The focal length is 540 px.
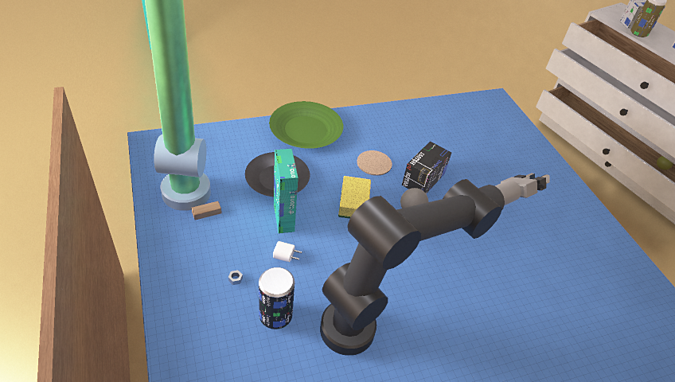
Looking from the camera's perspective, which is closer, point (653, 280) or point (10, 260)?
point (653, 280)

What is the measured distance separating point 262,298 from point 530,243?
666 mm

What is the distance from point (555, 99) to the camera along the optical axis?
95.15 inches

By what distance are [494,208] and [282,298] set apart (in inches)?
17.18

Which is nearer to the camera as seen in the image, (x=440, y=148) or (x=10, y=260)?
(x=440, y=148)

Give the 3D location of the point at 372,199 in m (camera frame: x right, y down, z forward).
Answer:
(0.056, 0.014, 0.873)

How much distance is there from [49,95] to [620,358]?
2441mm

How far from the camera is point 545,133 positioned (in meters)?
2.60

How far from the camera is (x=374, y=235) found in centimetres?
84.3

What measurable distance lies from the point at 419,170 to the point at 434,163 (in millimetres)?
48

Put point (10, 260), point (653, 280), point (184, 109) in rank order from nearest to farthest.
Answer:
point (184, 109) → point (653, 280) → point (10, 260)

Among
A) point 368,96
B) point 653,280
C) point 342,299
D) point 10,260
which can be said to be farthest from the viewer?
point 368,96

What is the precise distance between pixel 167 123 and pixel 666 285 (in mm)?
1161

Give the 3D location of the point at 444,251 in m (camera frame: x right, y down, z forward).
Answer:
(0.246, 0.138, 1.230)

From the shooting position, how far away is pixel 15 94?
2.42m

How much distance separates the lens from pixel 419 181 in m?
1.32

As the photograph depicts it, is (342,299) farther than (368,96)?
No

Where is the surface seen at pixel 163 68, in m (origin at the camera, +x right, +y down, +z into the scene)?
(-0.328, -0.232, 1.012)

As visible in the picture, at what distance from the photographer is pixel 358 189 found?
128.5 cm

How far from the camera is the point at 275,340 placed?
3.395 feet

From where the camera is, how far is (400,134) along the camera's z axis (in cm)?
150.7

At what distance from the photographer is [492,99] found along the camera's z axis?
167.1cm

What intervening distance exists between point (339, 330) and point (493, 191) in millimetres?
415
